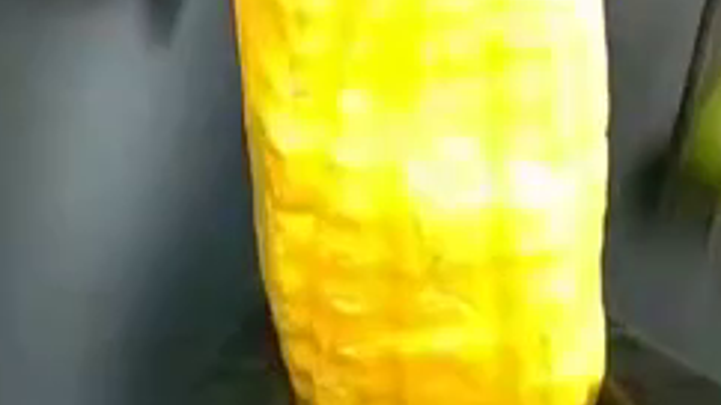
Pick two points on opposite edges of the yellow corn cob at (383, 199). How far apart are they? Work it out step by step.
Real size ≈ 3.0 cm
Endpoints: (257, 208), (605, 184)
Apparent size = √((605 - 257)² + (208 - 184)²) = 349 px
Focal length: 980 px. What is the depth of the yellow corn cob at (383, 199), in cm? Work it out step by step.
Distance = focal length × real size / apparent size = 980 × 3.0 / 349 = 8.4 cm
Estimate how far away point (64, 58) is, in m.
0.390
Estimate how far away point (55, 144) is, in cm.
36.7
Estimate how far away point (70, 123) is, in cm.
37.4
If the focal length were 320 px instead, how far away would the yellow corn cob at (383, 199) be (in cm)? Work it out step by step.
Distance = focal length × real size / apparent size = 320 × 3.0 / 349 = 2.8 cm
